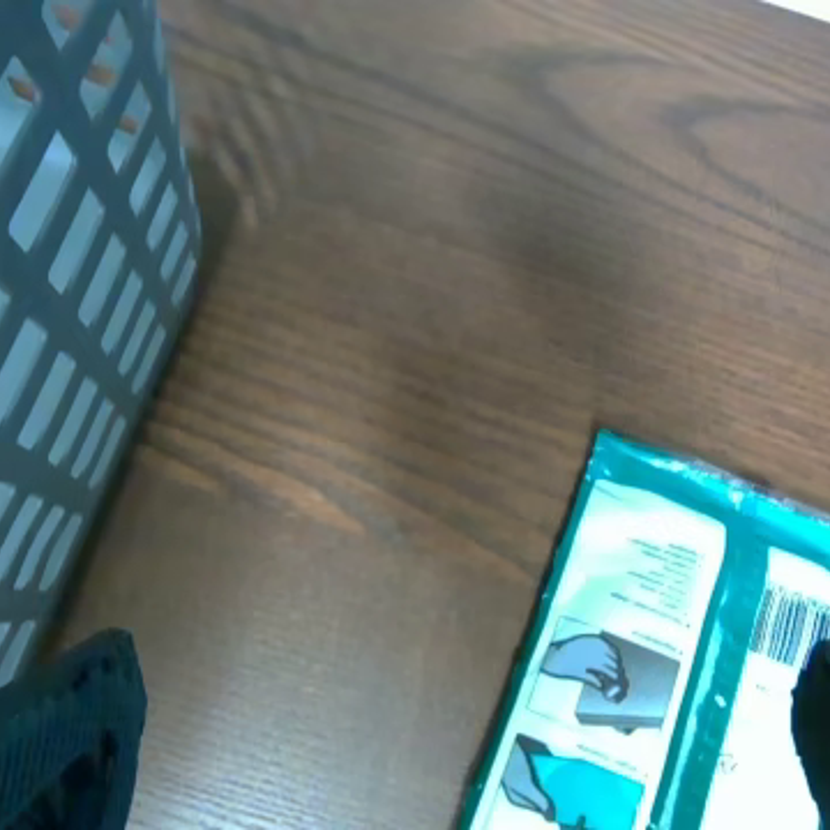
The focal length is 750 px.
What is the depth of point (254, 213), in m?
0.347
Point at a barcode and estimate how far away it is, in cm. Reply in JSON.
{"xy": [794, 619], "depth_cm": 30.6}
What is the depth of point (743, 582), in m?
0.308
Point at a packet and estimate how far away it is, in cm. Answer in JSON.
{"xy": [708, 577], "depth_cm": 30.7}
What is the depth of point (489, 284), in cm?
35.1
